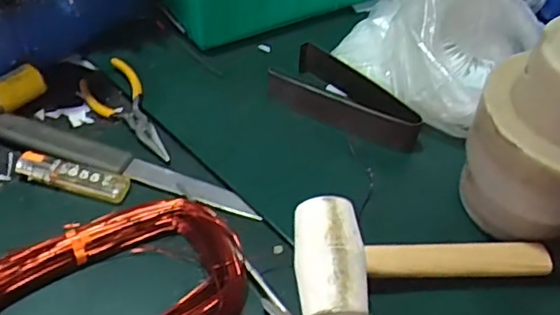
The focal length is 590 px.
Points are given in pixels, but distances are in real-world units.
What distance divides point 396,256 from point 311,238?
58 millimetres

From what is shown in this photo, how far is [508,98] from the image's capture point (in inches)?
15.03

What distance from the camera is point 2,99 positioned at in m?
0.484

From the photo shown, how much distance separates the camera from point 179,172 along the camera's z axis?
465mm

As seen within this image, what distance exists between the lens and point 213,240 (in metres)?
0.399

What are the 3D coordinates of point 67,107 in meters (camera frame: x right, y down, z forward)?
(-0.187, -0.044, 0.516)

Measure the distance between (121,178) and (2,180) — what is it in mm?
96

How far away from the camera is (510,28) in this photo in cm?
54.3

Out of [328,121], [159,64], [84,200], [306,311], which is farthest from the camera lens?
[159,64]

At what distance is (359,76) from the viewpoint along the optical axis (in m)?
0.529

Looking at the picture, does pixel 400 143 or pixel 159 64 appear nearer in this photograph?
pixel 400 143

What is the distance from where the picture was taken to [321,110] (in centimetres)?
49.5

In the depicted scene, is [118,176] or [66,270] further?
[118,176]

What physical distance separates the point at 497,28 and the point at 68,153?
39.6 centimetres

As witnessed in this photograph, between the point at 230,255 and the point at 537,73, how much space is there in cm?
22.6

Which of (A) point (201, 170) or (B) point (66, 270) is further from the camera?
(A) point (201, 170)

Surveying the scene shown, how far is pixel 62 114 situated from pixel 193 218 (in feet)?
0.612

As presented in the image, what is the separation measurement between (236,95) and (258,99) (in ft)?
0.073

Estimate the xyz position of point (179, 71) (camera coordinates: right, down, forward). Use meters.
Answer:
(-0.093, -0.080, 0.543)

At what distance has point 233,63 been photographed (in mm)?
558

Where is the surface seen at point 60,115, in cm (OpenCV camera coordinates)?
(-19.1, -3.7, 51.2)

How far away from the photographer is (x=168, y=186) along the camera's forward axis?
0.453 metres

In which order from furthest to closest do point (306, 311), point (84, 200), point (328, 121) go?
point (328, 121), point (84, 200), point (306, 311)
